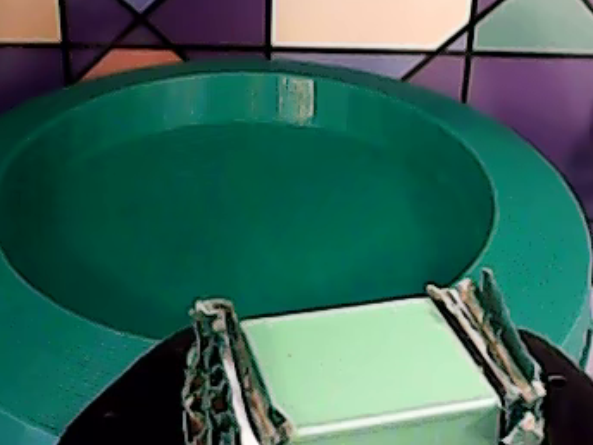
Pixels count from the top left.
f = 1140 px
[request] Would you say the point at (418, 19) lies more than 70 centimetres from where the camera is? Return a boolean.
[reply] false
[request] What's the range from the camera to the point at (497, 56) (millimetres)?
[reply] I'd estimate 334 millimetres.
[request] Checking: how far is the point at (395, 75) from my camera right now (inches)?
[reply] It's about 13.2 inches away.
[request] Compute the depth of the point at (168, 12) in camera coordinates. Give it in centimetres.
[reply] It's 32.6 centimetres away.
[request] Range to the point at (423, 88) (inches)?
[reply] That's 12.1 inches.
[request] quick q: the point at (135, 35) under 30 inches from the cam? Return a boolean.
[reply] true
